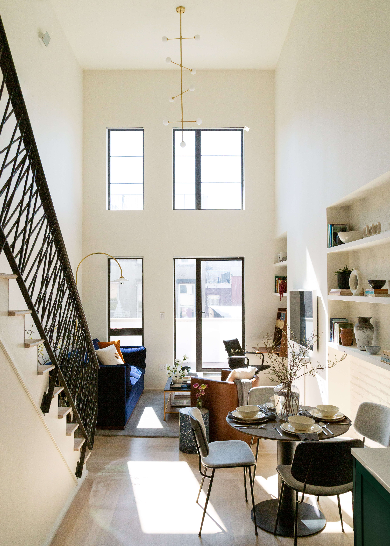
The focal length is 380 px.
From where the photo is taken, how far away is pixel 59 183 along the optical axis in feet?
19.3

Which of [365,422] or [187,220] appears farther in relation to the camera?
[187,220]

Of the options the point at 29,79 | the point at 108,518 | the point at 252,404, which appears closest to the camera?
the point at 108,518

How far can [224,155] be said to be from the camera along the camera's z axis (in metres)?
7.21

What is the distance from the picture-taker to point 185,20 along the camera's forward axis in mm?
5766

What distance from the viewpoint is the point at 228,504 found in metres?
3.20

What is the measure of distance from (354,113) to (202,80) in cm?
446

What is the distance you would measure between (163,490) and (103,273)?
4286 mm

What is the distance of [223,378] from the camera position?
5.37m

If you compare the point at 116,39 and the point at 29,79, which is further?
the point at 116,39

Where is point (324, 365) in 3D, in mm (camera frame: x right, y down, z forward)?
(1435, 1019, 4234)

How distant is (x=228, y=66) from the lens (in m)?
6.95

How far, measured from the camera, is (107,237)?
7.03m

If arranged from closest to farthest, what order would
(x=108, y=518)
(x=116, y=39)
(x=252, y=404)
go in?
(x=108, y=518), (x=252, y=404), (x=116, y=39)

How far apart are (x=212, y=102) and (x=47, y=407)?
6.12 m

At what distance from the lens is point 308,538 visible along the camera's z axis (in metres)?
2.76

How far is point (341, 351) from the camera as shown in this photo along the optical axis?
3914 mm

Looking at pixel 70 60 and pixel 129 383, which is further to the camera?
pixel 70 60

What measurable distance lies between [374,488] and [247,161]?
243 inches

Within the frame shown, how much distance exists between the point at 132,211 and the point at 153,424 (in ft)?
12.4

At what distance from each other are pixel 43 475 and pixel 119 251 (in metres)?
4.72

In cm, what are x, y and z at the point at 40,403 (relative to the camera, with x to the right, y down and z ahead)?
(-108, 92, 270)

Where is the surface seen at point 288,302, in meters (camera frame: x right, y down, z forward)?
(1.41, 0.44, 5.82)
